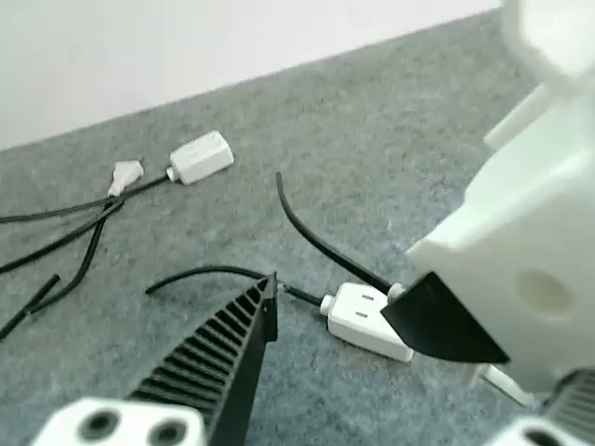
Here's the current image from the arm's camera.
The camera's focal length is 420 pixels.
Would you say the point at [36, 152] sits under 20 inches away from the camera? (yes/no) yes
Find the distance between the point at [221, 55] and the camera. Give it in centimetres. The camera is 47 centimetres from the point at [221, 55].
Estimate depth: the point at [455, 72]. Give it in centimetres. Approximately 41 centimetres.
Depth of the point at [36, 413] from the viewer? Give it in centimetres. Its depth is about 25 centimetres.
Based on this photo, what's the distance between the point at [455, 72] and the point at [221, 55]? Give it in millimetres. Around 250 millimetres.
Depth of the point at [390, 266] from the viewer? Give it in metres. Looks like 0.28 metres.
